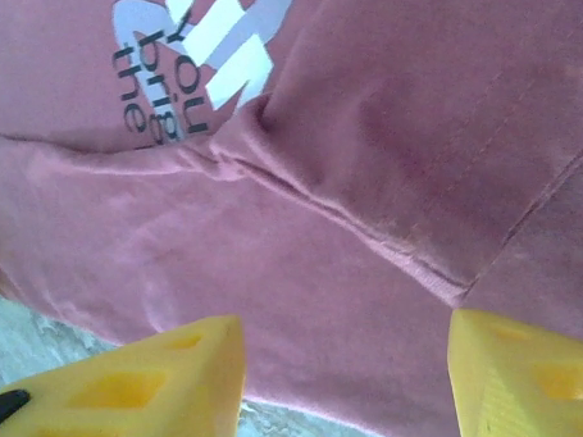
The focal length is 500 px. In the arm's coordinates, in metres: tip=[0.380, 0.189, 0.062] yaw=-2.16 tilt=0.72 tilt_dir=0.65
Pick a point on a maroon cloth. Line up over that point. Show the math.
Maroon cloth: at (500, 114)
Going straight down, the gripper lands at: (418, 283)
Gap right in the picture ≈ 0.014 m
Gap up in the picture ≈ 0.038 m
Picture right, in the arm's axes = (cos(yaw), sin(yaw)) = (cos(-2.16), sin(-2.16)) = (-0.556, -0.831)
Picture up, in the arm's axes = (-sin(yaw), cos(yaw)) = (0.831, -0.556)
Move = gap right · picture right + gap up · picture up = 0.014 · (-0.556, -0.831) + 0.038 · (0.831, -0.556) = (0.024, -0.033) m
Goal = tip + move = (0.380, 0.189) + (0.024, -0.033) = (0.404, 0.156) m
Length of the move = √(0.024² + (-0.033)²) = 0.041 m
Lined up before moving (within 0.02 m)? 0.041 ≥ 0.02, so no
